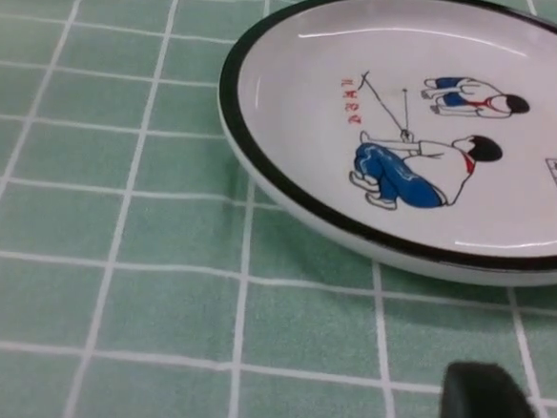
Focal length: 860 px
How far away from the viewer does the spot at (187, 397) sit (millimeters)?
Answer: around 265mm
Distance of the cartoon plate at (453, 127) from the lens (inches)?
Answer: around 14.9in
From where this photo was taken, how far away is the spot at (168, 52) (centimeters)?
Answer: around 40.9cm
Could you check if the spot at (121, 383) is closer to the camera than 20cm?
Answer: no
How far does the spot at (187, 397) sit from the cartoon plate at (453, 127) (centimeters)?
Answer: around 17.9cm
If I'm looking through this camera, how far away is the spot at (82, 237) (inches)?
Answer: around 12.3in
